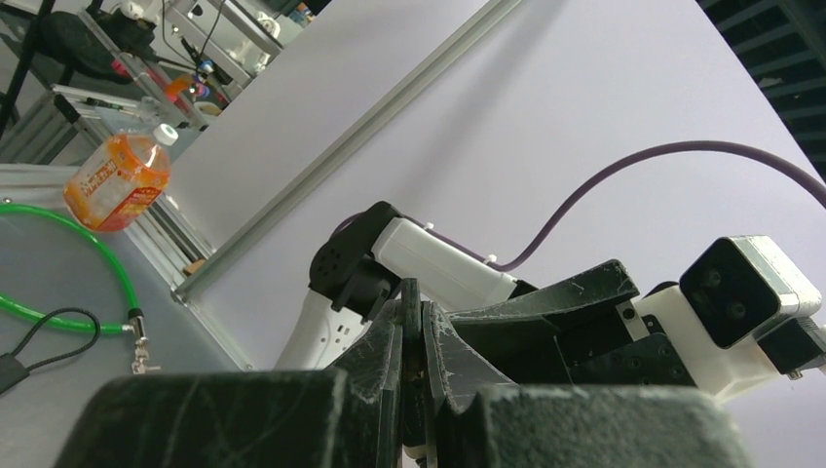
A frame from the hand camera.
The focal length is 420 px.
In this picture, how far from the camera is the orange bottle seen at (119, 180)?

Roughly 62.5 cm from the viewpoint.

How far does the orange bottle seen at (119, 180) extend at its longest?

Maybe 20.2 cm.

